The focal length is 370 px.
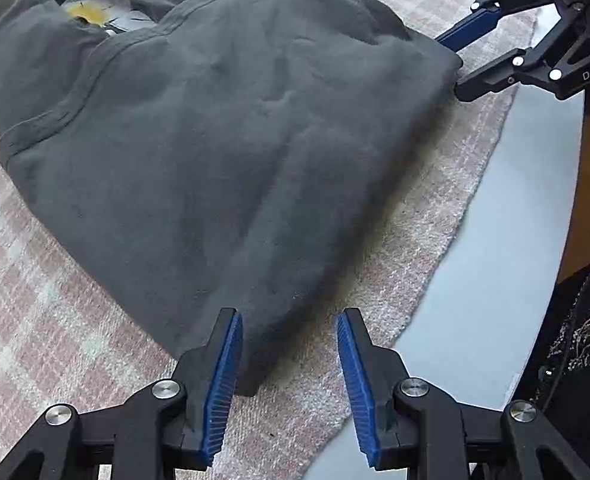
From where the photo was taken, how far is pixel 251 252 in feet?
0.50

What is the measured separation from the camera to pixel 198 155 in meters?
0.16

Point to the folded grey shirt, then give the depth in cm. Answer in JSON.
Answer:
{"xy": [205, 126], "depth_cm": 16.5}

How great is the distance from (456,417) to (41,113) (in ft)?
0.81

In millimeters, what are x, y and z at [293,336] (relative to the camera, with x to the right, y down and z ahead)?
(-1, 41, 153)

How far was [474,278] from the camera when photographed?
0.17 meters

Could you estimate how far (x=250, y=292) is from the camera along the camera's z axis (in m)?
0.14

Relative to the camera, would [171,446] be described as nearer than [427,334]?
Yes

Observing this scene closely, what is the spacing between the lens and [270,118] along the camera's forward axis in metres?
0.17

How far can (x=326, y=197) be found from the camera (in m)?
0.16

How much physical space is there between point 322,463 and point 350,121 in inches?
6.36

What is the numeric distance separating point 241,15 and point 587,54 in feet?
0.68

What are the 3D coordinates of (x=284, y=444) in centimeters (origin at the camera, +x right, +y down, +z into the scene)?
(-0.4, 8.8, 14.1)

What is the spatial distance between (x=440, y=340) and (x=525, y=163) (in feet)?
0.43

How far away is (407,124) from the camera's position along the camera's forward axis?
0.592ft

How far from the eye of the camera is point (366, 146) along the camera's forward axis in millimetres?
171
